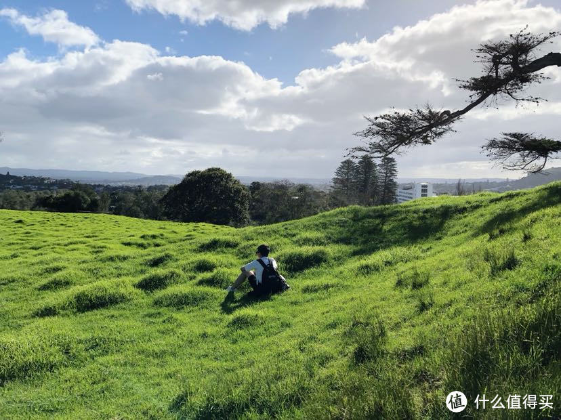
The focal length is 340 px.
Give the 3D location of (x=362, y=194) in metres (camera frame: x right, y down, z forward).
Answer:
(15.93, -2.98, 67.31)

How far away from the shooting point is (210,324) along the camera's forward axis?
24.1ft

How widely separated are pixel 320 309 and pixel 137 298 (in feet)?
17.0

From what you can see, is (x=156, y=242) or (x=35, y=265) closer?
(x=35, y=265)

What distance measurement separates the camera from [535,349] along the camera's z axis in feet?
10.4

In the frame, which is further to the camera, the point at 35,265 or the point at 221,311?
the point at 35,265

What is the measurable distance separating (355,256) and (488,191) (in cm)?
1092

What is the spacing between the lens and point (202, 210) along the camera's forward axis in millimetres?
47250

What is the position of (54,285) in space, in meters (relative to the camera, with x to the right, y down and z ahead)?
(-7.19, 2.40, 10.98)

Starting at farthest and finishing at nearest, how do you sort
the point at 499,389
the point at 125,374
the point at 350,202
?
the point at 350,202 → the point at 125,374 → the point at 499,389

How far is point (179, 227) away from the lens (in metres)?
26.9

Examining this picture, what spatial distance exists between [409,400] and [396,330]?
194cm

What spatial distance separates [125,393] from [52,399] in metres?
0.97

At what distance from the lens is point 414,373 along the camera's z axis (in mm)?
3537

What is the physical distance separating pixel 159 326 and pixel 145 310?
4.36 feet

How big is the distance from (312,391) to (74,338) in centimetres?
503

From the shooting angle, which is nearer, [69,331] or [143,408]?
[143,408]

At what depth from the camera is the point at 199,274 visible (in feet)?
35.8

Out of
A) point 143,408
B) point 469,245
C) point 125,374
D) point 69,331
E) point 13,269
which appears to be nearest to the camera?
point 143,408

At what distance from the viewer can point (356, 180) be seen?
68.6 m

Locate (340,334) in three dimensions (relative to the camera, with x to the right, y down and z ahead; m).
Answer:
(0.93, 1.94, 5.36)

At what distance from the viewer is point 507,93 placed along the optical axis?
14797mm

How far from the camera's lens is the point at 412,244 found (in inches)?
459
